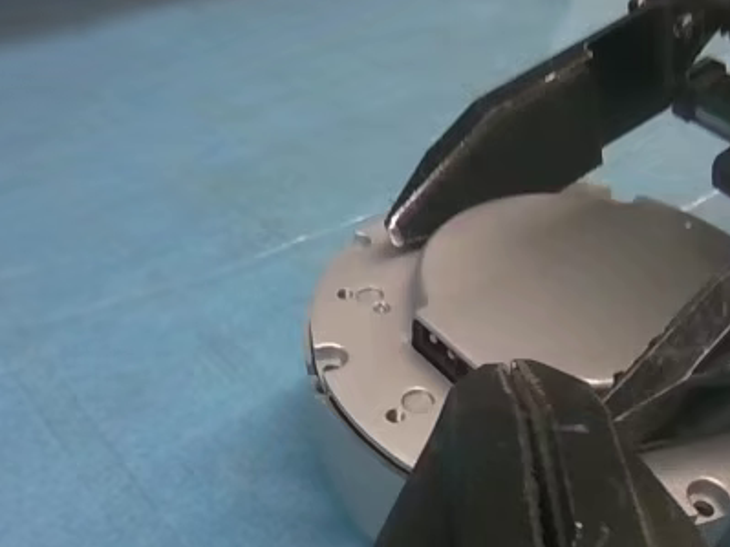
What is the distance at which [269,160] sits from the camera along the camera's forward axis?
0.907 ft

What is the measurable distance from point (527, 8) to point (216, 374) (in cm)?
35.1

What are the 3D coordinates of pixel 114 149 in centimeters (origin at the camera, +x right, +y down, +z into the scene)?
(-9.5, -4.7, 28.8)

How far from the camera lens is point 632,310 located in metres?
0.119

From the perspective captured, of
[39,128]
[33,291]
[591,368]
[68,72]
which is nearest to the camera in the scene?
[591,368]

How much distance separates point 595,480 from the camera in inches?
2.57

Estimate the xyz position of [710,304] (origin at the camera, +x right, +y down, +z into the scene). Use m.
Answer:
(0.047, 0.004, 0.095)

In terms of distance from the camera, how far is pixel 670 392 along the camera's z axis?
9.4 cm

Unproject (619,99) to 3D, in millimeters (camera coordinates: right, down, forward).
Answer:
(54, -37, 151)

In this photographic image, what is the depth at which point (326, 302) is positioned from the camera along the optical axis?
0.451 feet

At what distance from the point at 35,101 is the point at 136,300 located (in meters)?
0.168

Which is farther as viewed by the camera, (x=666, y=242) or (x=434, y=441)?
(x=666, y=242)

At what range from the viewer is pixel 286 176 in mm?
264

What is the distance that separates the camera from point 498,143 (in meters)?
0.142

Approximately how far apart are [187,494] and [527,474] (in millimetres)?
100

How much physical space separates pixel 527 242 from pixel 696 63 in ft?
0.194

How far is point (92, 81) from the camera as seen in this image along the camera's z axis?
13.66 inches

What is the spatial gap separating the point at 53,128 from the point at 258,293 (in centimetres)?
15.3

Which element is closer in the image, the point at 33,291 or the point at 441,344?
the point at 441,344

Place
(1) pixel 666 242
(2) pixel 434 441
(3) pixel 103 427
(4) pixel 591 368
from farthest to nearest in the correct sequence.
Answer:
(3) pixel 103 427
(1) pixel 666 242
(4) pixel 591 368
(2) pixel 434 441

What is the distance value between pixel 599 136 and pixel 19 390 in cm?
14.6

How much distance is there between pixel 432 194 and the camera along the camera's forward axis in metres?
0.142

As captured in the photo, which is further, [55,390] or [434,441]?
[55,390]
